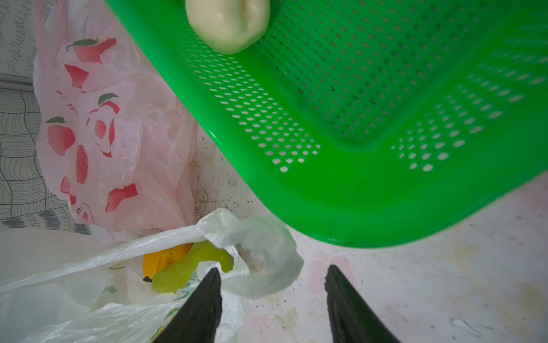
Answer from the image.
Because of the basket seen at (375, 118), which side of the frame is the safe lane, left or right?
Answer:
Left
To drop the pink strawberry bag seen at (115, 141) out of the shot soonest, which way should the camera pan, right or left?
Answer:
Right
With the camera held level facing south, which way from centre lies the pink strawberry bag seen at (115, 141), east or west?
Answer:
East
Panning which way, right or left, would be a mistake if you want the basket seen at (375, 118) centred in the shot?
Answer:
Left
